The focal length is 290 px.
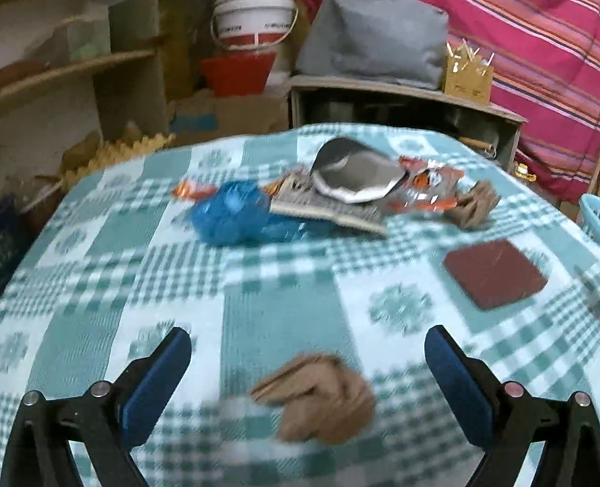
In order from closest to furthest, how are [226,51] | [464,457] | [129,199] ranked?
1. [464,457]
2. [129,199]
3. [226,51]

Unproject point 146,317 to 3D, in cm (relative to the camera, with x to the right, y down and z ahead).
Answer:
(-10.9, 5.2, 17.7)

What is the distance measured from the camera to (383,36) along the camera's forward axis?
0.681m

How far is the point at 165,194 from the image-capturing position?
1.056 feet

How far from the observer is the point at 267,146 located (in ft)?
1.357

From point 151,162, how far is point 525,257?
1.629ft

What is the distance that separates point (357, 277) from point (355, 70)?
0.854 metres

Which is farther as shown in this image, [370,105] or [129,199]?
[370,105]

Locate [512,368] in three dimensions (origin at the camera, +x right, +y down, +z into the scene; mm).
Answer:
(135, 79, 133)

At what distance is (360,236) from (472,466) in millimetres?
199

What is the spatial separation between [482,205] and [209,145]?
0.384 metres

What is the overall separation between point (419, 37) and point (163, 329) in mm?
953

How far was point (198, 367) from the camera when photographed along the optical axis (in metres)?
0.149

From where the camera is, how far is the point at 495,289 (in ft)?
0.565

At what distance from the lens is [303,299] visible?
0.629 feet

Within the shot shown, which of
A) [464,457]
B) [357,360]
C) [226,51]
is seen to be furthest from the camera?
[226,51]

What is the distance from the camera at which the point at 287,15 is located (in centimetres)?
77.3

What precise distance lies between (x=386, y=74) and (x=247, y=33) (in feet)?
1.578

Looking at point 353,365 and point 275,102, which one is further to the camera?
point 275,102

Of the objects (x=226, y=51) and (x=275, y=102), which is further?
(x=226, y=51)

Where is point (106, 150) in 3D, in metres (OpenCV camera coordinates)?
(-0.560, -0.270, 0.658)

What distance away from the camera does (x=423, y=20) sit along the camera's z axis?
2.019 feet

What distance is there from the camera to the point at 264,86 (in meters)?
0.775
